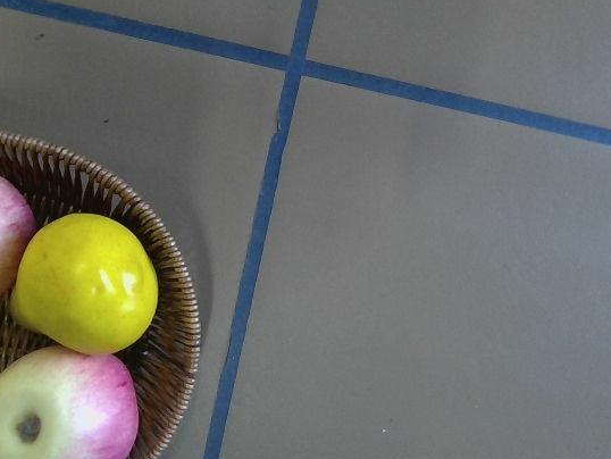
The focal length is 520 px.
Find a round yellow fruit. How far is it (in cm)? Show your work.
Pixel: (85, 289)
Edges: (24, 252), (153, 313)
Apparent size = √((153 - 24)² + (313 - 252)²) = 143 px
Physical size ≈ 7.3 cm
Distance = focal length · physical size / apparent size = 520 · 7.3 / 143 = 26.5 cm
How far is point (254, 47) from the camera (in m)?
0.333
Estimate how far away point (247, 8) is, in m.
0.331
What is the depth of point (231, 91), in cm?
33.5
